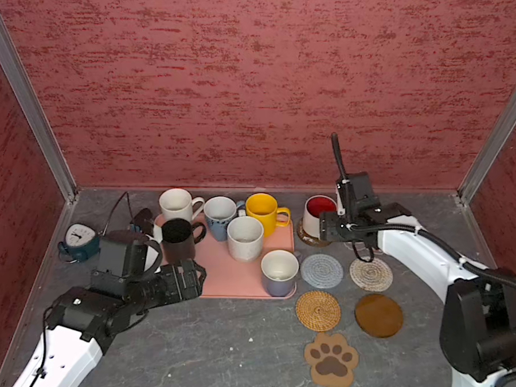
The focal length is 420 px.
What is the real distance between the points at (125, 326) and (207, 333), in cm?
41.2
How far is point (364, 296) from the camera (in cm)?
101.7
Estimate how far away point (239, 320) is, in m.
0.973
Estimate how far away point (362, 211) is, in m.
0.732
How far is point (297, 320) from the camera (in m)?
0.972
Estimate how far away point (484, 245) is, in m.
1.189
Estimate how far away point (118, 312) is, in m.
0.536
